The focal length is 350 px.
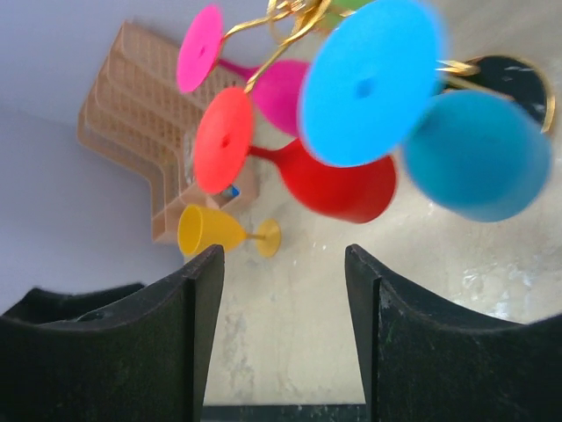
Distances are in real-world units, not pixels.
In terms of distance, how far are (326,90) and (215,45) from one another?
146 mm

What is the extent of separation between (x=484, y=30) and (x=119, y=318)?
50.9cm

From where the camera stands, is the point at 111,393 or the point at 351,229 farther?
the point at 351,229

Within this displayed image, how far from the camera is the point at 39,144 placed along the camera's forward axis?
816mm

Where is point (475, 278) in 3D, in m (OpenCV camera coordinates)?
(0.216, 0.072, 0.391)

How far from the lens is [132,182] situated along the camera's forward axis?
946mm

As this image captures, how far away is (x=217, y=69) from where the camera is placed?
770mm

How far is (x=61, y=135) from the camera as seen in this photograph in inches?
33.83

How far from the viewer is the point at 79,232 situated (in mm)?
809

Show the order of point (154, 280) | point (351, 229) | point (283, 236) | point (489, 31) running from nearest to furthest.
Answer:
point (489, 31) → point (351, 229) → point (283, 236) → point (154, 280)

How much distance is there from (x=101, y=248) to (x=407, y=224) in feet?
2.35

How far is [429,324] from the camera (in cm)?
6.7

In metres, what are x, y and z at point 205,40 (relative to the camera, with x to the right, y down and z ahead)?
(-0.068, -0.146, 0.286)

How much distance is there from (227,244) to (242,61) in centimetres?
45.3

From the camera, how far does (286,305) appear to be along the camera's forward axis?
60.7cm

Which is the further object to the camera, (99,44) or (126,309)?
(99,44)

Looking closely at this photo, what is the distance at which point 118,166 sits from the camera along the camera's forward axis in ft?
3.06
